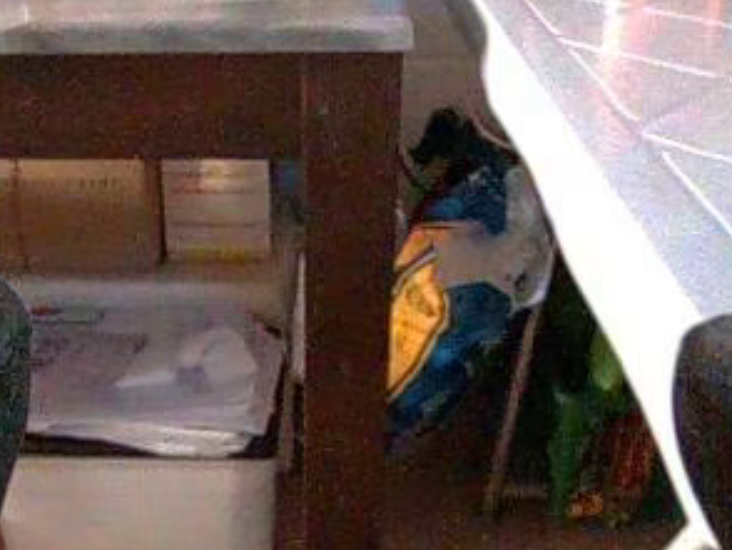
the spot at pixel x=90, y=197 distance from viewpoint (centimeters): 111.0
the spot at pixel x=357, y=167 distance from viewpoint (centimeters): 63.5
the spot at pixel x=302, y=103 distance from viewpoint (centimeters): 61.2
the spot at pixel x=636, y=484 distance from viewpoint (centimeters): 111.6
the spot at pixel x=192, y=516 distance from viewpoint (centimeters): 102.8
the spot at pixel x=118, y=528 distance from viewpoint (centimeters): 103.8
